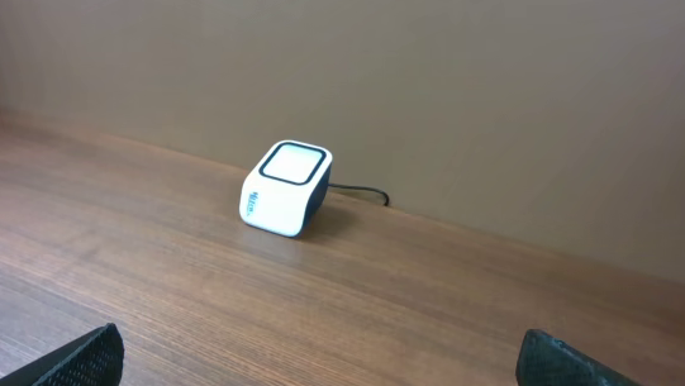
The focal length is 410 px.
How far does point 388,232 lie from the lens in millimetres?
566

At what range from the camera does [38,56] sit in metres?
0.76

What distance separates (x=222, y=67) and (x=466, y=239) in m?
0.46

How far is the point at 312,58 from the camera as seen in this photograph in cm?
60.5

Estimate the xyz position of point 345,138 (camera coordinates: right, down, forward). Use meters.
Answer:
(0.003, -0.083, 0.634)

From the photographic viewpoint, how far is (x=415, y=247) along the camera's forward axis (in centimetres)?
53.6

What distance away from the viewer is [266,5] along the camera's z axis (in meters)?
0.60

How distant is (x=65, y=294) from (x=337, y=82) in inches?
17.01

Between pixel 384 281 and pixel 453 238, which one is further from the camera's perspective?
pixel 453 238

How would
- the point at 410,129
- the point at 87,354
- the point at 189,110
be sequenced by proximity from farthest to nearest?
1. the point at 189,110
2. the point at 410,129
3. the point at 87,354

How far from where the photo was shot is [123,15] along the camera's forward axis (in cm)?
67.5

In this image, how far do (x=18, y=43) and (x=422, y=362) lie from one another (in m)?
0.93

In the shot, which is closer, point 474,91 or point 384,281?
point 384,281

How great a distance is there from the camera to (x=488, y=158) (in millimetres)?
579

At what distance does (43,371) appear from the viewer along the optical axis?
0.07m

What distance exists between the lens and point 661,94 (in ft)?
1.62

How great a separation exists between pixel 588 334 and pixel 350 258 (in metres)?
0.26

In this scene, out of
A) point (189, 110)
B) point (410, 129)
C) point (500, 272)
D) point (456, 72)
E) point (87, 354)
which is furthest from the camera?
point (189, 110)

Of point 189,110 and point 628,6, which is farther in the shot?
point 189,110

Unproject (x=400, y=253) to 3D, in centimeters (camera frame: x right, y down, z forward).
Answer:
(7.2, 7.6, 51.7)

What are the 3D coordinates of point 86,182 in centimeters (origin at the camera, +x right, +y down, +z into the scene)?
(-36.7, -1.5, 56.8)

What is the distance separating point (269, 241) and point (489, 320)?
0.856 feet

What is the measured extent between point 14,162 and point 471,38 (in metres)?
0.68
